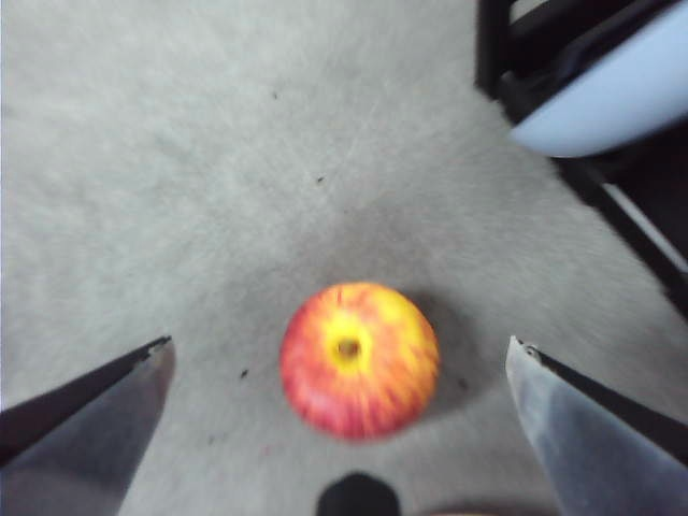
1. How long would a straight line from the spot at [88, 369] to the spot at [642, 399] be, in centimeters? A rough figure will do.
30 cm
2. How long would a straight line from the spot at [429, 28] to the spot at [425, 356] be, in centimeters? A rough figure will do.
22 cm
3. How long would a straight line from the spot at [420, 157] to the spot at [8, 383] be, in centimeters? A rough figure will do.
29 cm
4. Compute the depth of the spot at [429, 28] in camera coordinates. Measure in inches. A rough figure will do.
12 in
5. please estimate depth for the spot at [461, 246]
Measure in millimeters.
265 mm
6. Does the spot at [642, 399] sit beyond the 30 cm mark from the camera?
no
